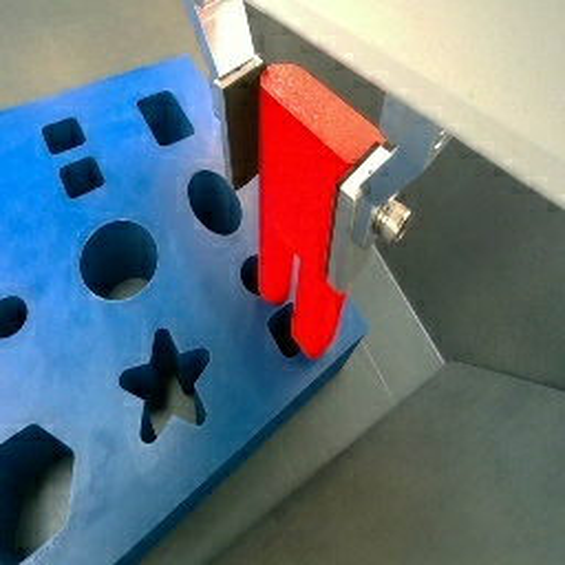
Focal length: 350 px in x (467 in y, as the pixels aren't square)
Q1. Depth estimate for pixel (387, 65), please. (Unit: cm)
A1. Looks like 7.5 cm.

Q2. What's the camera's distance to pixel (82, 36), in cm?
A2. Maybe 35.2 cm.

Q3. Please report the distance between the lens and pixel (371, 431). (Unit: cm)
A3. Somewhere near 22.8 cm.

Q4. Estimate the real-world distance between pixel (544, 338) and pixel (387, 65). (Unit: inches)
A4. I'd say 8.4 in.

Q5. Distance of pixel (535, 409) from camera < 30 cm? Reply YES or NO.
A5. YES

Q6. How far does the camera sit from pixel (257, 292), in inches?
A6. Estimated at 9.3 in.

